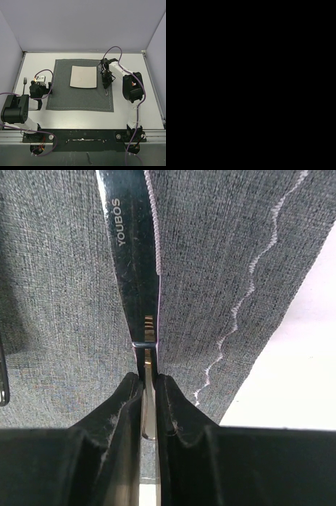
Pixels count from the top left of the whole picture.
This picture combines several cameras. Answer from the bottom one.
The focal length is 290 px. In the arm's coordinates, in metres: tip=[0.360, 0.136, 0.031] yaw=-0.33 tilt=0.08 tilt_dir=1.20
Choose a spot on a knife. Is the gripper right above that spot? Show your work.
Knife: pixel (135, 264)
Going straight down, the gripper lands at: (150, 361)
Gap right in the image ~ -0.005 m
Gap up in the image ~ 0.067 m
Image right, in the arm's axes = (cos(yaw), sin(yaw)) = (cos(-0.33), sin(-0.33)) = (0.946, -0.324)
Image up, in the arm's axes = (-sin(yaw), cos(yaw)) = (0.324, 0.946)
Move = gap right * image right + gap up * image up = -0.005 * (0.946, -0.324) + 0.067 * (0.324, 0.946) = (0.017, 0.065) m
New position = tip + move = (0.360, 0.136) + (0.017, 0.065) = (0.377, 0.201) m
Length of the move = sqrt(0.017**2 + 0.065**2) = 0.067 m
Lined up (within 0.02 m)? 0.067 >= 0.02, so no
